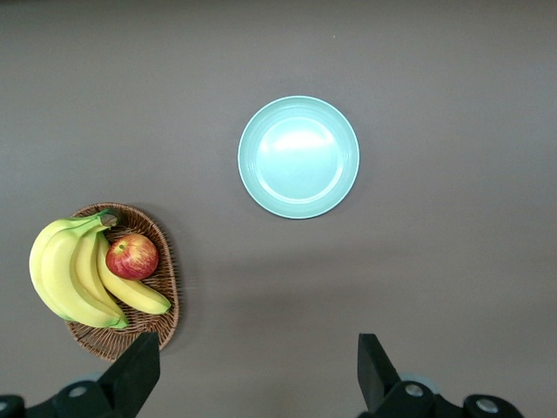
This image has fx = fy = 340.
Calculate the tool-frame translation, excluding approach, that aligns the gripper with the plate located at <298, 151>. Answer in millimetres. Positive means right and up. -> 39, 128
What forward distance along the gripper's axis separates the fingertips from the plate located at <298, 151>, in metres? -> 0.415
